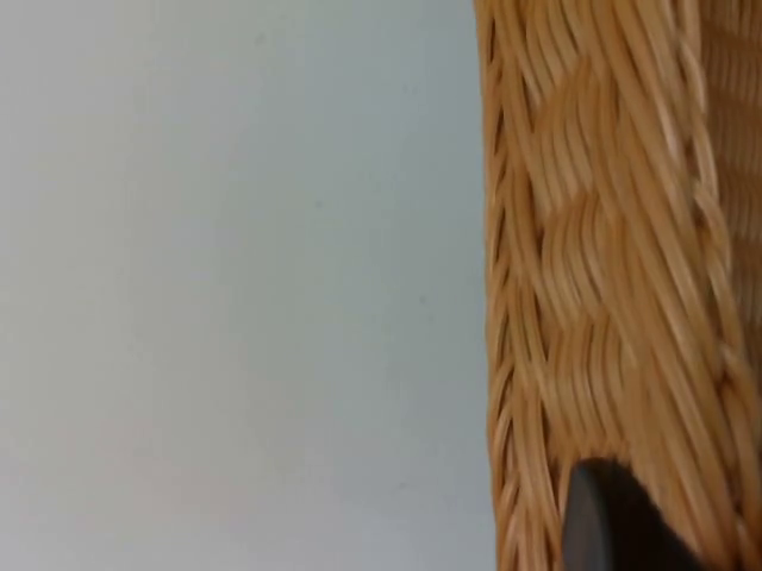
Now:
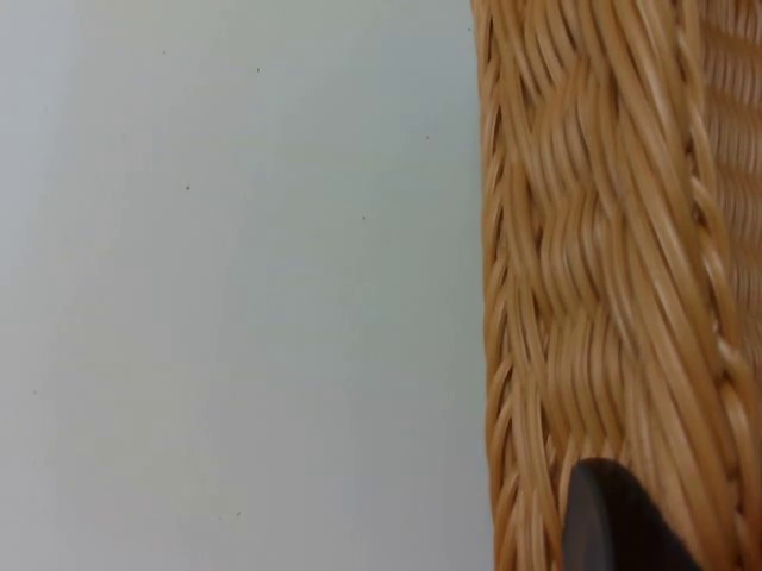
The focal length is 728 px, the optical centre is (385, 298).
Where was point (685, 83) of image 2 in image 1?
moved
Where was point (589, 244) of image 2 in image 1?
moved
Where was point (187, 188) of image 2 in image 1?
out of view
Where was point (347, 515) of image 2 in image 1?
out of view
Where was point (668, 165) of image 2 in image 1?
moved
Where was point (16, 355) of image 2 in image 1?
out of view
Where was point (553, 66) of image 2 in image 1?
moved
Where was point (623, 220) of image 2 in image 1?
moved
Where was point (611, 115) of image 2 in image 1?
moved
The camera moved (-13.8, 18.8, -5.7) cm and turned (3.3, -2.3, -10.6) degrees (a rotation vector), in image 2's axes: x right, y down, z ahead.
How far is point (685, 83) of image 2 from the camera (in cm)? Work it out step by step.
Same point in image 1: it moved, so can't triangulate
Depth ≈ 12.5 cm
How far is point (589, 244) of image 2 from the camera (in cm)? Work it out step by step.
Same point in image 1: it moved, so can't triangulate
Depth ≈ 13.2 cm
